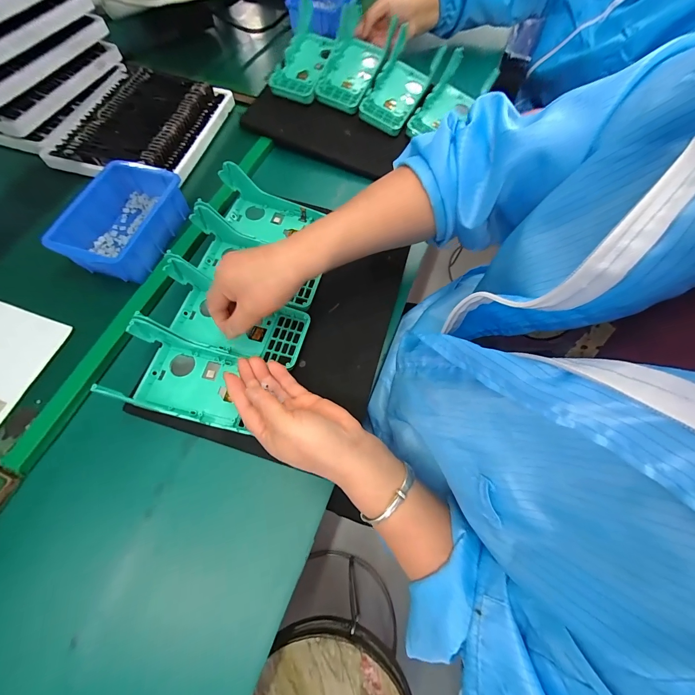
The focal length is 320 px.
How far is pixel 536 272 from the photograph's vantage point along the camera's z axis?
23.6 centimetres

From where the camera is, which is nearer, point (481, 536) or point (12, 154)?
point (481, 536)

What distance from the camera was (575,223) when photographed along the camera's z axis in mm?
220

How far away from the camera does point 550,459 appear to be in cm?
18.2

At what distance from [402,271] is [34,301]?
453 mm

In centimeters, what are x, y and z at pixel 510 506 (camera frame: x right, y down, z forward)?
(10.5, 10.2, 20.3)

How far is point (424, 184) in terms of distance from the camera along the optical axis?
0.293 metres

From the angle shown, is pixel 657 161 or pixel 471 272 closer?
pixel 657 161

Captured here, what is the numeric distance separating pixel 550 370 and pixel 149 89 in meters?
0.686

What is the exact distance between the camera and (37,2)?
415 mm

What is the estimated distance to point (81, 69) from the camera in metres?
0.488

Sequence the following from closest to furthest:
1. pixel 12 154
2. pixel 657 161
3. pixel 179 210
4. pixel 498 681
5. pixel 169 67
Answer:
pixel 657 161 < pixel 498 681 < pixel 179 210 < pixel 12 154 < pixel 169 67

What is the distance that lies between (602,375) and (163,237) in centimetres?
45.8

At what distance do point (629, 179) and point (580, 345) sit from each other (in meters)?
0.105

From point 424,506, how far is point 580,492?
12.0cm

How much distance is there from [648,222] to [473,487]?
181mm

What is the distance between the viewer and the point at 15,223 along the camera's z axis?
0.490 meters

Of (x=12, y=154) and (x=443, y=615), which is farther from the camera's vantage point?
(x=12, y=154)

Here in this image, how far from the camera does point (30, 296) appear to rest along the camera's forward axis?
1.257 ft

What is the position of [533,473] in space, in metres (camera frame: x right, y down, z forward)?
(0.112, 0.076, 0.190)

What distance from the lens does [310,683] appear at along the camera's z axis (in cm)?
46.1

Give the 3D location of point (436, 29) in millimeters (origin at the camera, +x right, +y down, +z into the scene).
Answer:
(169, -605, 600)

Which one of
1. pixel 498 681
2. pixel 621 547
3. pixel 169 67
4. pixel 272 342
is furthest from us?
pixel 169 67
